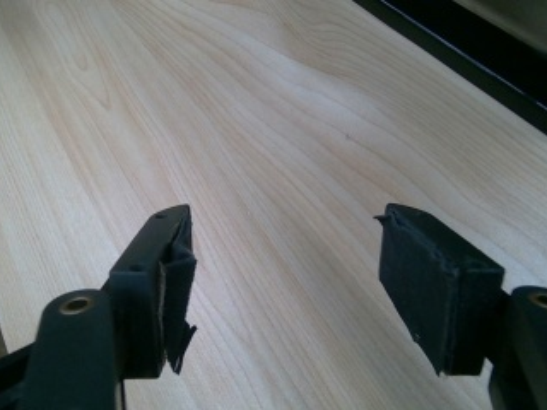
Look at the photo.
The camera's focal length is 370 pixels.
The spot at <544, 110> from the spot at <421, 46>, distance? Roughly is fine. Approximately 8cm
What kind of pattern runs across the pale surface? It has a wood-grain pattern of fine, slightly wavy lines running diagonally.
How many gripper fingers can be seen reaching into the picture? Two
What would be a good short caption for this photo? Open gripper above a bare tabletop
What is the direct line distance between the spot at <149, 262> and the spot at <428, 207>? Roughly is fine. Approximately 16cm
